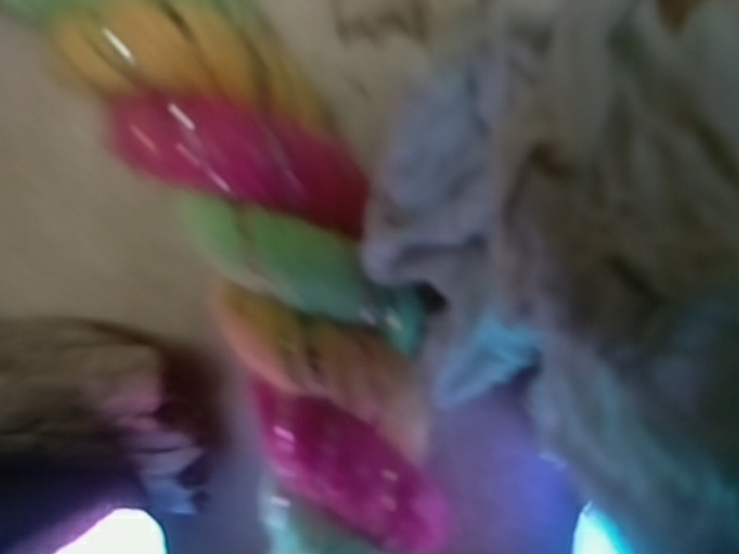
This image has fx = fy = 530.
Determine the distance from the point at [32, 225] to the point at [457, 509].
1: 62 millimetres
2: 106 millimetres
1
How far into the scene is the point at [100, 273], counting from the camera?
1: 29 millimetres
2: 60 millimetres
2
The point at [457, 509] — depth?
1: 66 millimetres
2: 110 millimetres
1
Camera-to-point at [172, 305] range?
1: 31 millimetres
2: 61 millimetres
2
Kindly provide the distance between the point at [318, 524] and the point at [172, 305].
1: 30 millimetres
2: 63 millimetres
1
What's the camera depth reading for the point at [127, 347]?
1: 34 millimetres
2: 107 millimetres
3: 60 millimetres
3
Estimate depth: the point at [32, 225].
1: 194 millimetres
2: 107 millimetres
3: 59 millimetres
3
